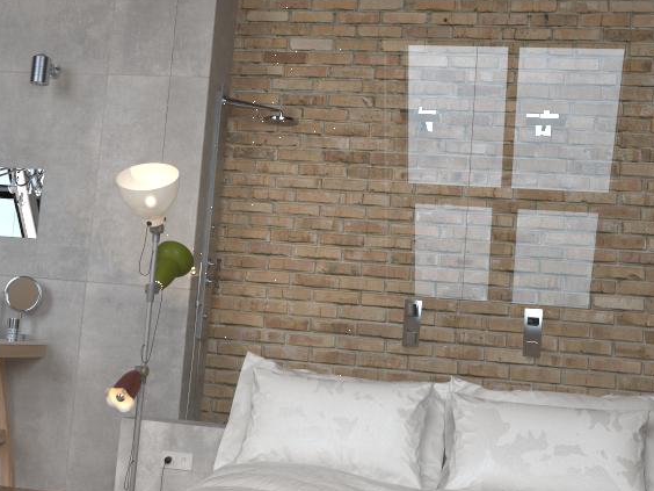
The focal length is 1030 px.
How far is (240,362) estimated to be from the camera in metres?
4.59

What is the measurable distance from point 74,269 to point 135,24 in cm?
137

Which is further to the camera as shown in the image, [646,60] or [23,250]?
[23,250]

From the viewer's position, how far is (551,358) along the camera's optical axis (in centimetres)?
438

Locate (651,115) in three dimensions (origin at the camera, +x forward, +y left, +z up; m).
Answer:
(4.41, -1.37, 0.55)

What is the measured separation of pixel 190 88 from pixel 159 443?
1623 mm

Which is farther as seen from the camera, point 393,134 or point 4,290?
point 4,290

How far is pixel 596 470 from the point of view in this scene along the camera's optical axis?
3698mm

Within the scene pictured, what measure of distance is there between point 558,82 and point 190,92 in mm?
1656

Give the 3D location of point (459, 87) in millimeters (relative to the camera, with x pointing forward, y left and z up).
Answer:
(4555, -584, 696)

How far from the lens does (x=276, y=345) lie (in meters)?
4.57

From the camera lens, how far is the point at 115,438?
5301mm

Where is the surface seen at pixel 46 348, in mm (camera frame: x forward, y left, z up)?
(5413, 1489, -549)

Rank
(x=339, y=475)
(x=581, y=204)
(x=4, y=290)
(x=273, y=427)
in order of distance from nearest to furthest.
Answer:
1. (x=339, y=475)
2. (x=273, y=427)
3. (x=581, y=204)
4. (x=4, y=290)

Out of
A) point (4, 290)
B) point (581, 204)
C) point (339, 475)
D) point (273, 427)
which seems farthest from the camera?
point (4, 290)

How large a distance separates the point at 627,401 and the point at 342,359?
119 cm

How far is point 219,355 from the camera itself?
461 cm

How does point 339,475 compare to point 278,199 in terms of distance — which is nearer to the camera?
point 339,475

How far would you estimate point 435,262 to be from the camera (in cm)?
450

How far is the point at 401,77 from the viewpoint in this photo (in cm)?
460

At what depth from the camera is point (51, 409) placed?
212 inches

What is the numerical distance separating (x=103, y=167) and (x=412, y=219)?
1853mm

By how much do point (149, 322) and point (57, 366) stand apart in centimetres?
132
